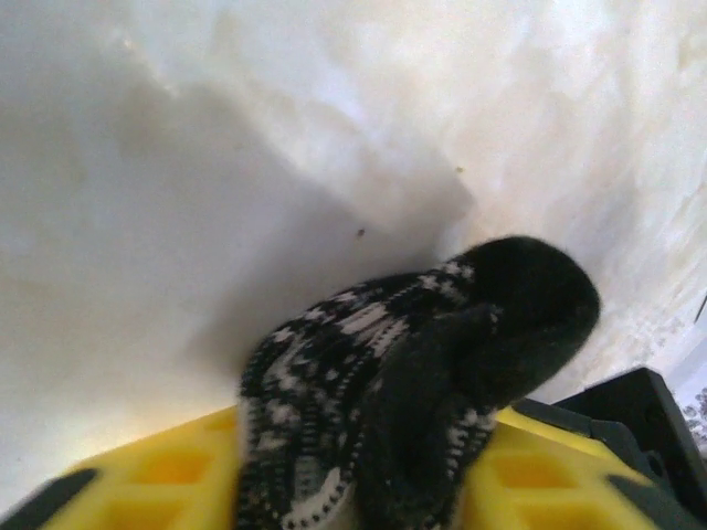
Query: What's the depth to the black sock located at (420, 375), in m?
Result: 0.066
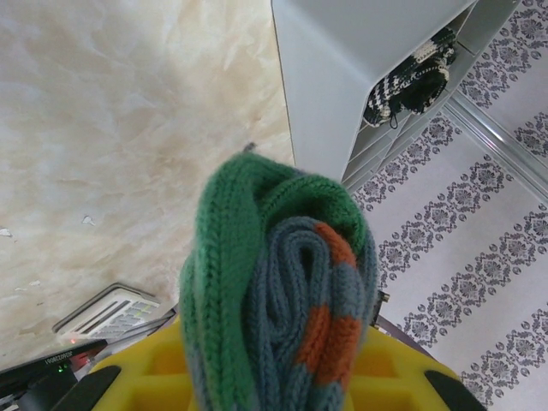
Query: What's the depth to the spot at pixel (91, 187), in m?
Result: 0.212
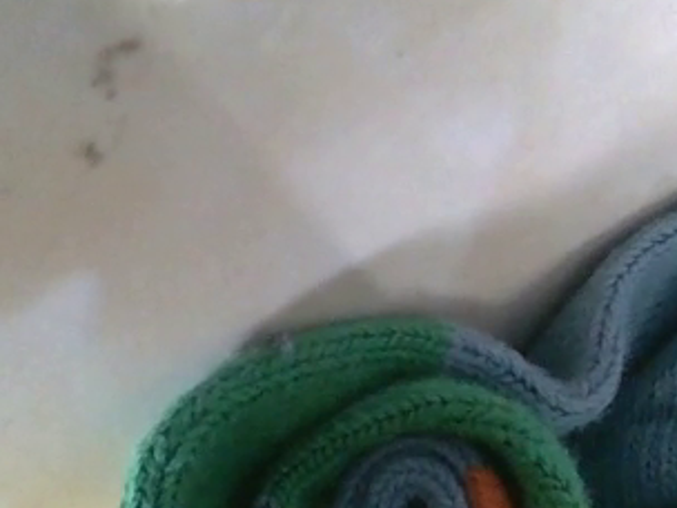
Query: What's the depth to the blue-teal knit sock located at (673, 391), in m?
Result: 0.091
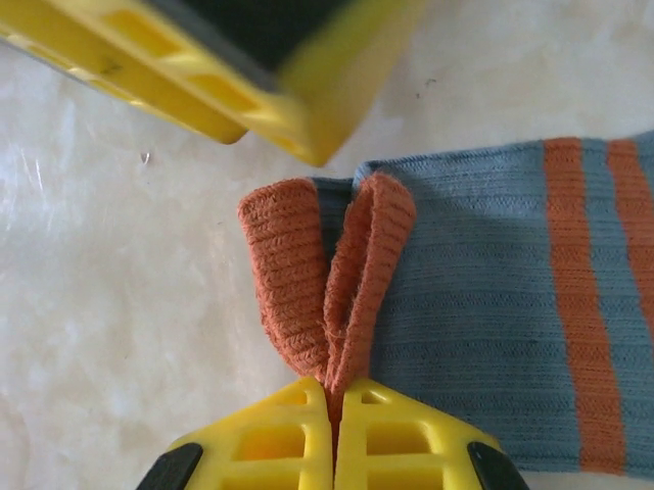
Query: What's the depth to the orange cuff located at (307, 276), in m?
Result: 0.100
